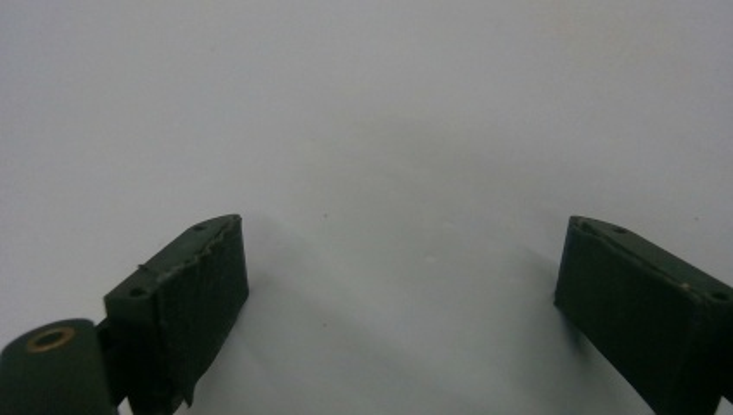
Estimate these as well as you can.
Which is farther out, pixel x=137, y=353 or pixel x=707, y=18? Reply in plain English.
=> Checking pixel x=137, y=353 against pixel x=707, y=18, the farther from the camera turns out to be pixel x=707, y=18.
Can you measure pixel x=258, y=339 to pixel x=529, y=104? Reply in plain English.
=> As the crow flies, pixel x=258, y=339 to pixel x=529, y=104 is 0.142 m.
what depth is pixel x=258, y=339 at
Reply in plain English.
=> The camera is separated from pixel x=258, y=339 by 0.125 m.
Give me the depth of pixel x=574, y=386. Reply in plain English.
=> Along the camera's viewing axis, pixel x=574, y=386 is 0.117 m out.
